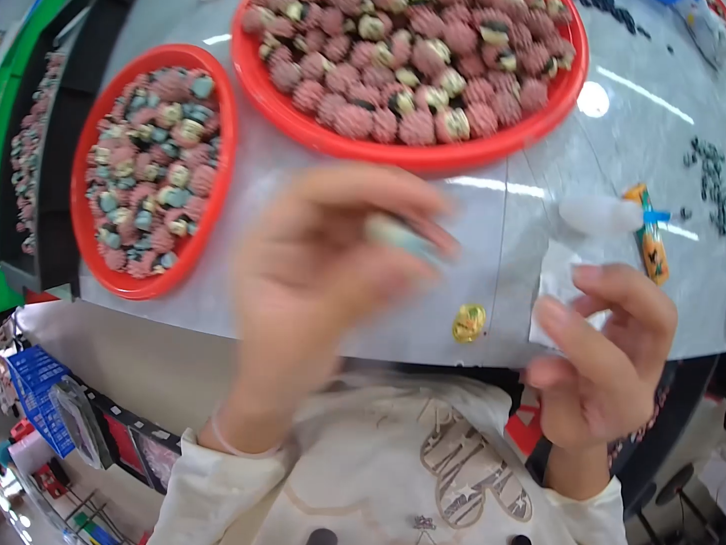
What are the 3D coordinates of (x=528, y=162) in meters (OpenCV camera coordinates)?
(0.103, -0.070, 0.164)

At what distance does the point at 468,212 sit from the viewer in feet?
0.567

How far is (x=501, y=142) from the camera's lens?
0.139 meters

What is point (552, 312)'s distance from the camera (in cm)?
8.9

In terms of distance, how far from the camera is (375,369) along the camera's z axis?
0.337 metres

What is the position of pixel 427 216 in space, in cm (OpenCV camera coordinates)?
(2.2, -2.0, 10.5)

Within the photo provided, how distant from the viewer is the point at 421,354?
192mm

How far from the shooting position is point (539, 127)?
133 millimetres

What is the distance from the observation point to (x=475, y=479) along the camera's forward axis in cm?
18.4

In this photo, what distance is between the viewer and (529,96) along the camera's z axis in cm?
13.0

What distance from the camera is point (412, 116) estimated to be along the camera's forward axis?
0.479 ft
